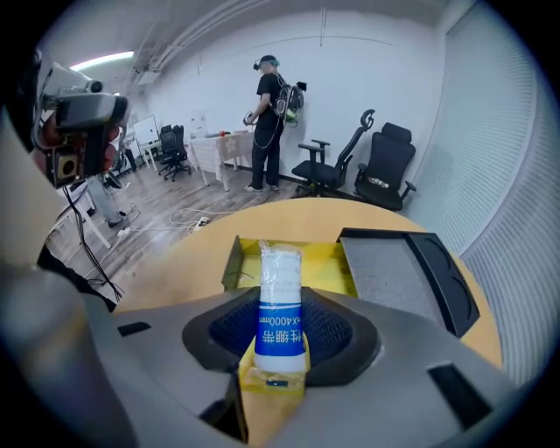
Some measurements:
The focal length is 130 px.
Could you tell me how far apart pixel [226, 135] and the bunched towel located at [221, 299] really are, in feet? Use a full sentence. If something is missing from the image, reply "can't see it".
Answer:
can't see it
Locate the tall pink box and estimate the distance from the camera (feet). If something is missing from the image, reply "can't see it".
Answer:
can't see it
How far is pixel [270, 151] from where the picture was taken, in feet? Use a full sentence.
Answer:
From the viewpoint of this photo, pixel [270, 151] is 5.2 feet away.
Find a yellow box. Give the pixel, then the depth in feet. If something is missing from the image, reply "can't see it".
Answer:
[328, 268], 0.7 feet
